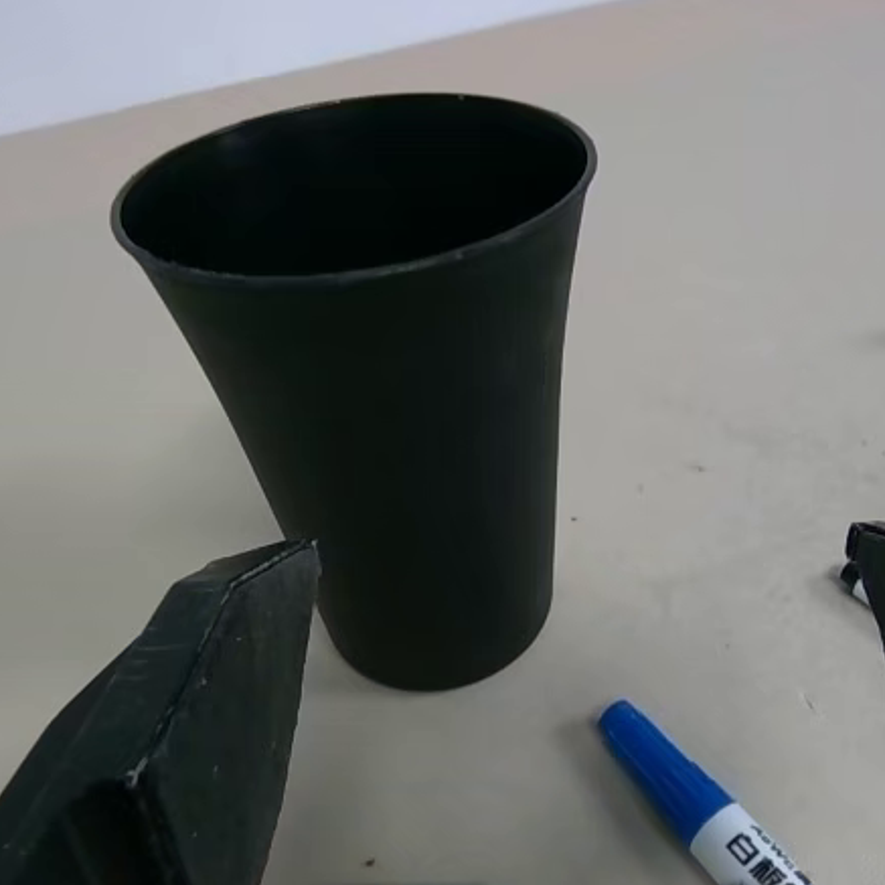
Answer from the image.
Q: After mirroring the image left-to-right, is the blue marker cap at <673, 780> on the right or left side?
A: left
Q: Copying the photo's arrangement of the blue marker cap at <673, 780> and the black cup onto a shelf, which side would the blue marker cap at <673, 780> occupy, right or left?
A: right
